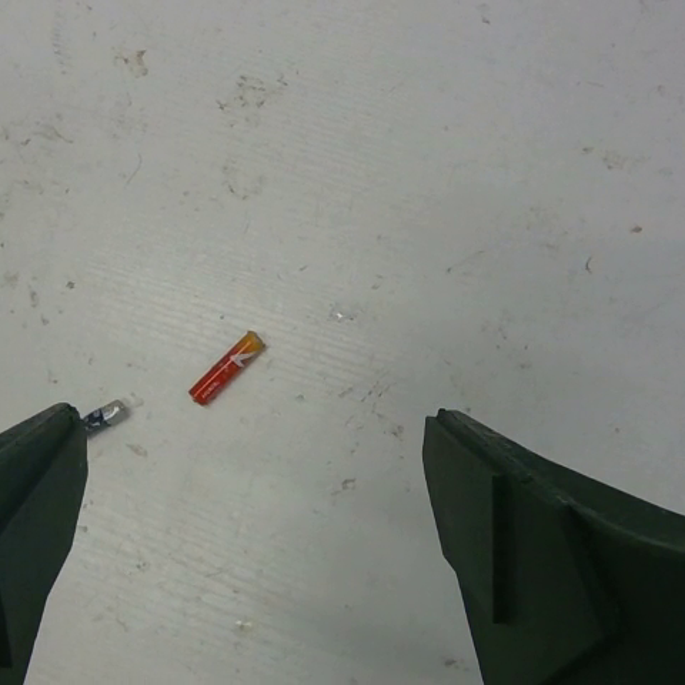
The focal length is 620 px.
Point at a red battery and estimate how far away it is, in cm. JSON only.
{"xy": [226, 368], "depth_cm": 29.7}
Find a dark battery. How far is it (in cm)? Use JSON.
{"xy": [106, 415], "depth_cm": 30.1}
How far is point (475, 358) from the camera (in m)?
0.29
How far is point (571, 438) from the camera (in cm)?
28.4
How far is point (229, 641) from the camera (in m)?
0.29
